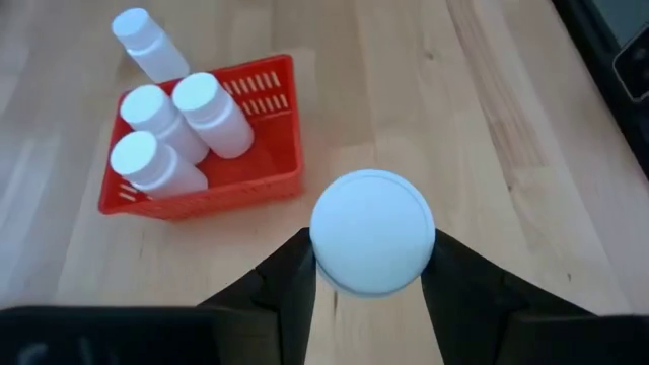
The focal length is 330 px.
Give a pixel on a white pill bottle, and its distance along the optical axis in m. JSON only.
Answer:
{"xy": [372, 232], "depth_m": 0.088}

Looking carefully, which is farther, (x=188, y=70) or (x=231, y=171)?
(x=188, y=70)

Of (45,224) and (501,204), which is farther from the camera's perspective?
(45,224)

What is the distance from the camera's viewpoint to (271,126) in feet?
1.005

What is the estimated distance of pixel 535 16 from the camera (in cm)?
31.0

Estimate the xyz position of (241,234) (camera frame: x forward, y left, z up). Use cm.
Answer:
(27.0, 7.0, -4.0)

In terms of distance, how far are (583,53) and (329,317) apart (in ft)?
1.005

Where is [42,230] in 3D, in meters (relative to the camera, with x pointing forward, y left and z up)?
(0.311, 0.273, -0.043)

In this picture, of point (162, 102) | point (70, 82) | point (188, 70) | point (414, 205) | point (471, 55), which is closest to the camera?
point (414, 205)

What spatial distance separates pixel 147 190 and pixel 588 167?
12.60 inches

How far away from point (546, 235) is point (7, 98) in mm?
602

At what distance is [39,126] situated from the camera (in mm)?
377

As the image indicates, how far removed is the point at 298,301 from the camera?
0.074 metres

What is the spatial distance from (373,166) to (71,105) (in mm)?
365

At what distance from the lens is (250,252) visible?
0.261 meters

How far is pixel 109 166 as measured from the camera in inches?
9.39

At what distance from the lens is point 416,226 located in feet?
0.290

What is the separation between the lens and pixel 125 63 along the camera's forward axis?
39.6 centimetres
